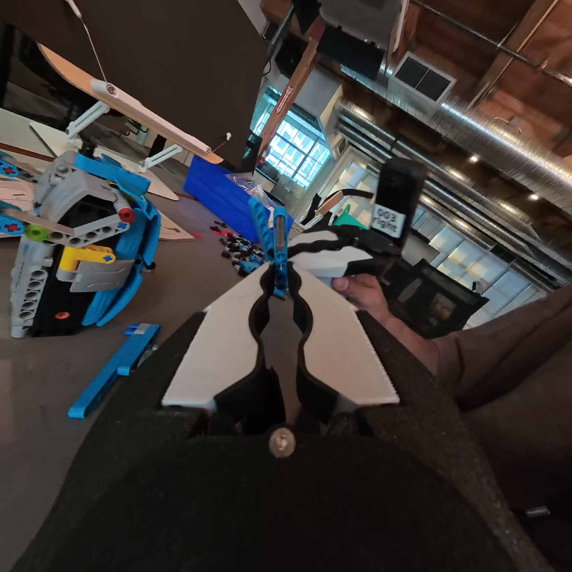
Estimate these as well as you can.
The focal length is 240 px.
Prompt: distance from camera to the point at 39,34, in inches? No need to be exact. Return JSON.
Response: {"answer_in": 11}

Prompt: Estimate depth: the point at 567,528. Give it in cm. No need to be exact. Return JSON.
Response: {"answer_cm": 18}

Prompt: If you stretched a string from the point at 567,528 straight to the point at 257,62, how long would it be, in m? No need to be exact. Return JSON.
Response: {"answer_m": 0.86}

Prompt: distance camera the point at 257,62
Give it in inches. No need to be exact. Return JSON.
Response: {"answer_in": 22}

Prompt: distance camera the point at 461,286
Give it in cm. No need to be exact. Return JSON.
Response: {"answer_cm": 135}

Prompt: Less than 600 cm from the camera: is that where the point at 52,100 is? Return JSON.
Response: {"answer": true}

